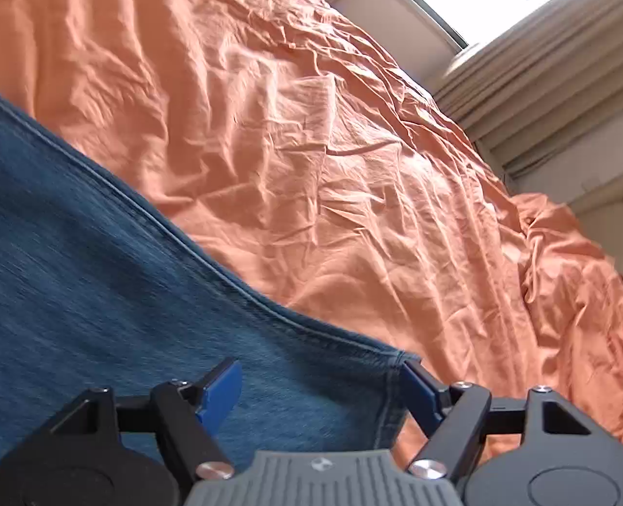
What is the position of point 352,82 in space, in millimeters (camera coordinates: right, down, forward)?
(61, -265, 524)

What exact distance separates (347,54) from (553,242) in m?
0.624

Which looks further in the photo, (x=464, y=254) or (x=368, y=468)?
(x=464, y=254)

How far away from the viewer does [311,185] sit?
32.2 centimetres

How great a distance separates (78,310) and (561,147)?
197.7 centimetres

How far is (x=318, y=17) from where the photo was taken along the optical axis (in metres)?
0.650

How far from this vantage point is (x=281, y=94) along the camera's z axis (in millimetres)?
379

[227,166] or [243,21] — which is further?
[243,21]

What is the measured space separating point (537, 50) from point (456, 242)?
52.25 inches

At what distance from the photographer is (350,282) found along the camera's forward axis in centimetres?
29.3

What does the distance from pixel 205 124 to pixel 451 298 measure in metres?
0.312

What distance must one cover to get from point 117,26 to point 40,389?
1.041ft

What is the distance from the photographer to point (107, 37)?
0.829 feet

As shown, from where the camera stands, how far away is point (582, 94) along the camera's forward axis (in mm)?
1242

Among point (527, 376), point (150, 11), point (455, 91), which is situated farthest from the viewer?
point (455, 91)

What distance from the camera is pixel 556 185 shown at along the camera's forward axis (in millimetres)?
1433

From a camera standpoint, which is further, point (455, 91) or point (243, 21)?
point (455, 91)

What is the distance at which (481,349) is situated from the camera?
0.381 metres

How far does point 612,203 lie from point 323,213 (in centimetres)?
129.5

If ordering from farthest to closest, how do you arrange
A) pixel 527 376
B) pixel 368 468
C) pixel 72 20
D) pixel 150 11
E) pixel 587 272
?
pixel 587 272
pixel 527 376
pixel 150 11
pixel 72 20
pixel 368 468

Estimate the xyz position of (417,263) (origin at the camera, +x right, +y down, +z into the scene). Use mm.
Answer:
(113, 11, 381)

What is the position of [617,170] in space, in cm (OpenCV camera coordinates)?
(130.0, -38.7, 113.6)

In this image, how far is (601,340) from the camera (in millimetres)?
527
